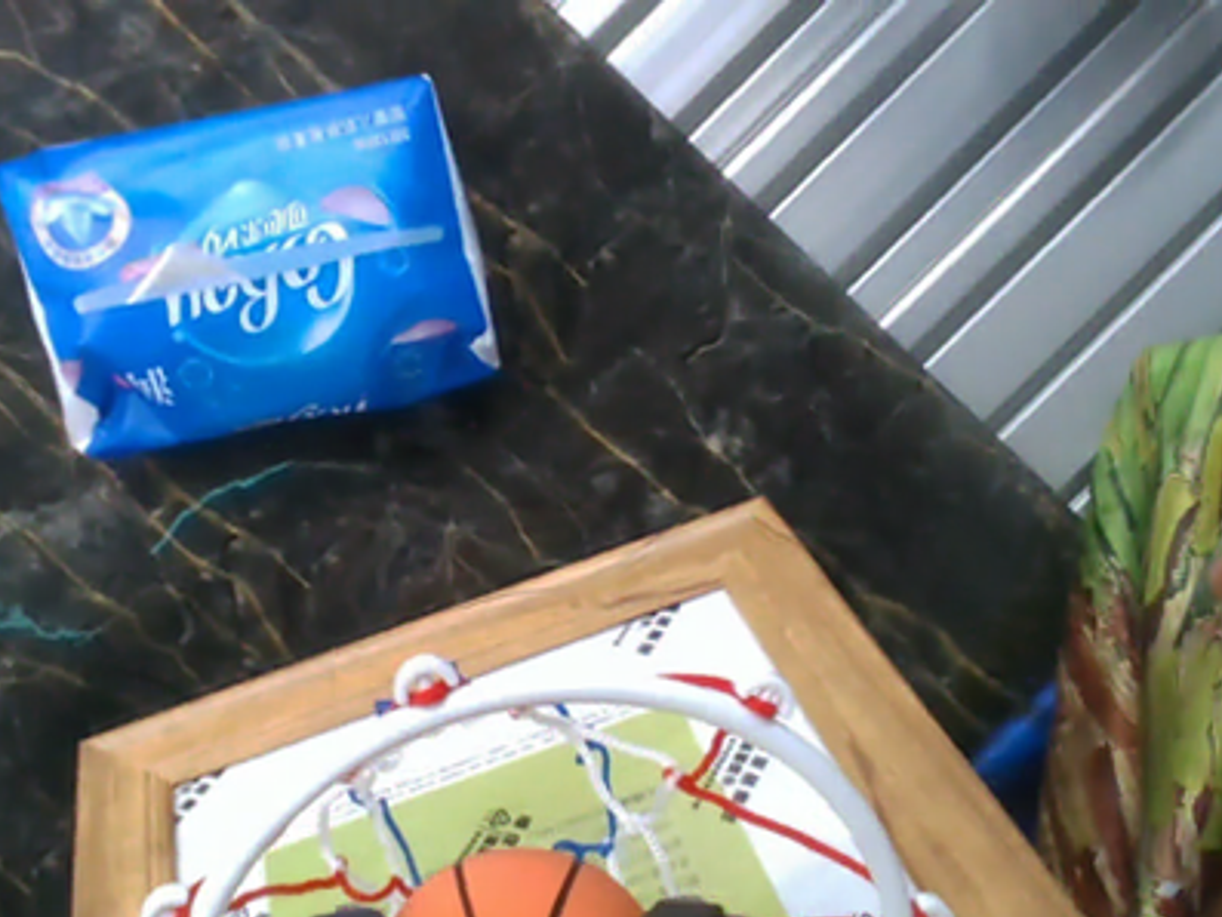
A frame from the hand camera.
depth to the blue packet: 42.9 cm.
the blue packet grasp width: 9.6 cm.
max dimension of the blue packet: 13.8 cm.
